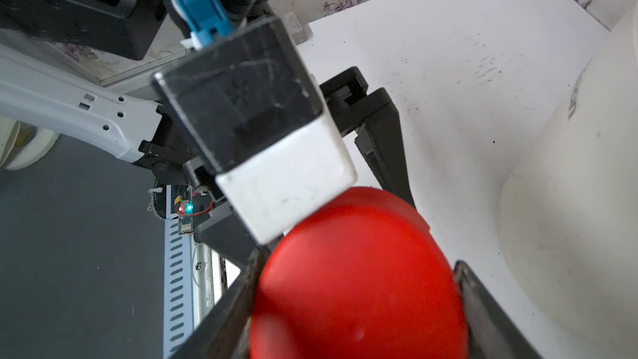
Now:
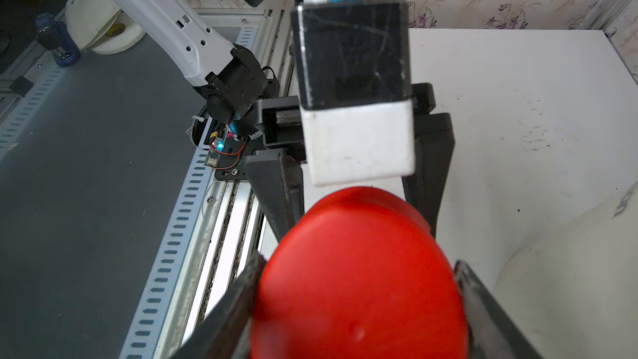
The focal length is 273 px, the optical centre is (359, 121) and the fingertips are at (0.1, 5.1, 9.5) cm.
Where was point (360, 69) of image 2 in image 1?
[257, 108]
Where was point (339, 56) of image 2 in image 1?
[228, 105]
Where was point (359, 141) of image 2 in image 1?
[290, 178]
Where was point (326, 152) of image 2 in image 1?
[260, 207]
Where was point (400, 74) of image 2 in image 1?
[302, 94]
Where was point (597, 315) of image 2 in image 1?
[584, 214]
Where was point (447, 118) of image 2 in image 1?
[383, 93]
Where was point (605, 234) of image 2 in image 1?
[569, 137]
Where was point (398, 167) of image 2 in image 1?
[340, 183]
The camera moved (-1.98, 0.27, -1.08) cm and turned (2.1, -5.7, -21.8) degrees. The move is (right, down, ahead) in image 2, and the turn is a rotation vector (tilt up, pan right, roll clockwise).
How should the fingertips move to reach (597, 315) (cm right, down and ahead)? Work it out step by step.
In image 1: (584, 214)
Lens distortion: small, but non-square pixels can throw off triangulation
Estimated depth: about 17.5 cm
Right of the camera: about 15.3 cm
Down from the camera: about 11.6 cm
Offset = (right, down, depth) - fingertips = (15.3, 11.6, 17.5) - (0.1, 5.1, 9.5) = (15.2, 6.5, 8.0) cm
Between the fingers? no
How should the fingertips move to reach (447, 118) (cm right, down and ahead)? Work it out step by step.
In image 1: (383, 93)
Lens distortion: small
Without the rotation = (383, 93) rotated by (-2.1, 5.7, 21.8) degrees = (417, 119)
Shift in x = 417 - 447 = -30 px
Pixels from centre = 417 - 359 = 58 px
Depth = (focal length * move right - pixels from centre * move ahead) / shift = (273 * (-1.98) - 58 * (-1.08)) / (-30) = (-540.54 - (-62.64)) / (-30) = -477.9 / (-30) = 15.9 cm
Right of the camera = (x - centre x) * depth / focal length = (447 - 359) * 15.9 / 273 = 5.1 cm
Down from the camera = (y - centre y) * depth / focal length = (118 - 121) * 15.9 / 273 = -0.2 cm
Offset = (right, down, depth) - fingertips = (5.1, -0.2, 15.9) - (0.1, 5.1, 9.5) = (5.0, -5.3, 6.4) cm
Between the fingers? no
